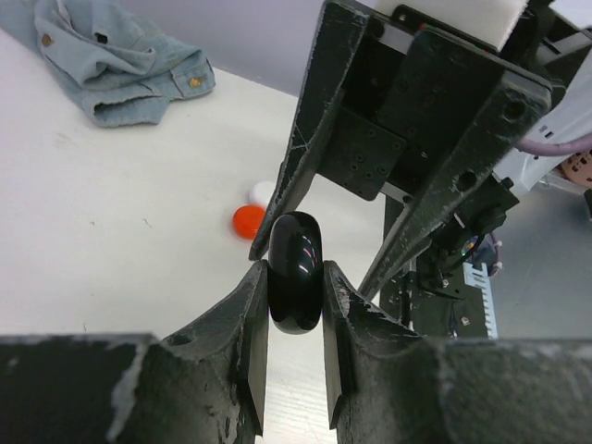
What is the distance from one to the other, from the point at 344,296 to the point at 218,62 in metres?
0.735

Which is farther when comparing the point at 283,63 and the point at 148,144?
the point at 283,63

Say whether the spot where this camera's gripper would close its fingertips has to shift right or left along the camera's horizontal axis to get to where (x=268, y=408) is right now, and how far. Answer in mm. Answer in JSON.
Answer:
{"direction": "left", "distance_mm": 30}

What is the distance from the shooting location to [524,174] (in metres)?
0.405

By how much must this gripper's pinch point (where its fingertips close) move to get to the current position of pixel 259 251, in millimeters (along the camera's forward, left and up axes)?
(28, 18, 5)

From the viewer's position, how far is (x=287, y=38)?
0.664m

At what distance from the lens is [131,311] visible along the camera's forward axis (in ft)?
1.222

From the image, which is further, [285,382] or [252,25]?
[252,25]

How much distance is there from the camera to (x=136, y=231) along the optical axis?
0.428 metres

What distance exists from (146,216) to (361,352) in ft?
1.424

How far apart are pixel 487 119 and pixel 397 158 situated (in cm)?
5.4

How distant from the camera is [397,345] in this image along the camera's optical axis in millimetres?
67

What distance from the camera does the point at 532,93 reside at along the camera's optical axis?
0.440 feet

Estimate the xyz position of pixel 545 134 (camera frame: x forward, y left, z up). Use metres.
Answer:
(0.387, -0.264, 0.094)

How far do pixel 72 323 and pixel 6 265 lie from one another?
0.096 meters

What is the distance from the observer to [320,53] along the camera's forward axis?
0.156 meters

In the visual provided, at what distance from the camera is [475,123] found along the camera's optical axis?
0.476 feet

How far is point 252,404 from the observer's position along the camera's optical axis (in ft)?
0.288

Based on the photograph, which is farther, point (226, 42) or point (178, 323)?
point (226, 42)

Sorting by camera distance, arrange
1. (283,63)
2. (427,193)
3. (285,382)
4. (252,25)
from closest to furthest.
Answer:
(427,193), (285,382), (252,25), (283,63)

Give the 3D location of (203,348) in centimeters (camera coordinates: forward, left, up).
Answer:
(6.6, 1.8, -2.3)

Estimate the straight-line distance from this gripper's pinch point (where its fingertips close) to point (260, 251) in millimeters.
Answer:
34

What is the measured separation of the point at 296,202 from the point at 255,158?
1.233 feet

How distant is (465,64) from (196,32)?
67.8 centimetres

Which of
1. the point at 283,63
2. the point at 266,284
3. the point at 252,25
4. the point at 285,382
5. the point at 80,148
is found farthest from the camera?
the point at 283,63

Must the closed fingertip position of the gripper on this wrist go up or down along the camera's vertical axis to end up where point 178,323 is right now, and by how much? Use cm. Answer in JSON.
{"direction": "down", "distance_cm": 8.8}

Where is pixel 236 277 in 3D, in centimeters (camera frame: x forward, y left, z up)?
(42.8, 7.7, -6.7)
